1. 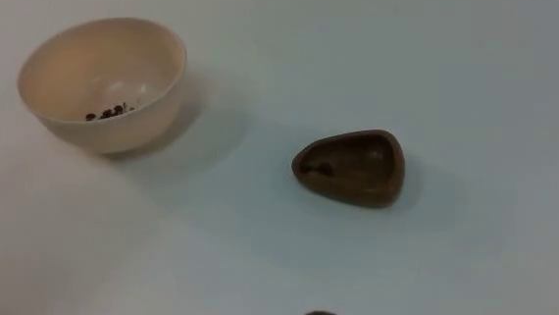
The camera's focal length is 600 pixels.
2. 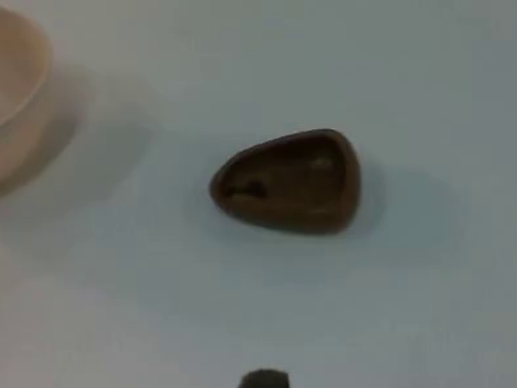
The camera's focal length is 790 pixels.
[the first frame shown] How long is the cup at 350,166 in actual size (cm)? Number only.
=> 9.5
